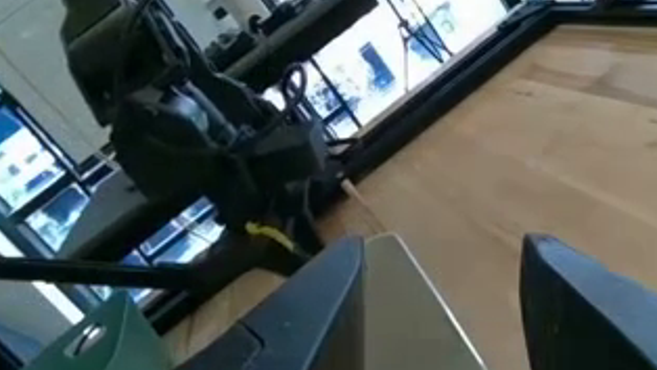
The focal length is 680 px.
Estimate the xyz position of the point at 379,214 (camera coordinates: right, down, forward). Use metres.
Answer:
(0.051, 0.028, 0.657)

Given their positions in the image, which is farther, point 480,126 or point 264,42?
point 264,42

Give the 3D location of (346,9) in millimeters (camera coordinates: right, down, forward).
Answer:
(33, -309, 1178)

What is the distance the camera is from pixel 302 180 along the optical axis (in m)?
0.572

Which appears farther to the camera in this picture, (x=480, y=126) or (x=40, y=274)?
(x=40, y=274)

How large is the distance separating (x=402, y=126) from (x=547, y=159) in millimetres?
275

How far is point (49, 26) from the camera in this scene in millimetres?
3463

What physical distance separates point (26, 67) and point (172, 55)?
10.875 feet

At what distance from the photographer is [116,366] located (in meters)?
0.570

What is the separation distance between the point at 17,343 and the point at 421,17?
2.875 metres

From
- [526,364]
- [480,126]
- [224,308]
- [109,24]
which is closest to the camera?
[526,364]

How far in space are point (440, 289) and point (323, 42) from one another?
30.88 inches

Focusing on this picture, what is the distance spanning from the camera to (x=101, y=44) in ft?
1.706

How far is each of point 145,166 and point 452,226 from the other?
237mm

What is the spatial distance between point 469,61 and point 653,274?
1.646 feet

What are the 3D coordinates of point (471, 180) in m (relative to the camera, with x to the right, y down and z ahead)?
(0.126, -0.004, 0.585)

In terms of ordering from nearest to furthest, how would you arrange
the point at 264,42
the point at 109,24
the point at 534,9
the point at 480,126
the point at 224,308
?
the point at 109,24, the point at 480,126, the point at 224,308, the point at 534,9, the point at 264,42

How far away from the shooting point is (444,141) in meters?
0.699

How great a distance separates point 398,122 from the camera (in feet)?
2.640

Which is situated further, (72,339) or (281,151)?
(72,339)

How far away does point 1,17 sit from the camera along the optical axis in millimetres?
3429

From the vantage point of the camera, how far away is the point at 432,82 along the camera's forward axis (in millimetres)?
823

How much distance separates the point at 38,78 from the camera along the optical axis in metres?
3.517
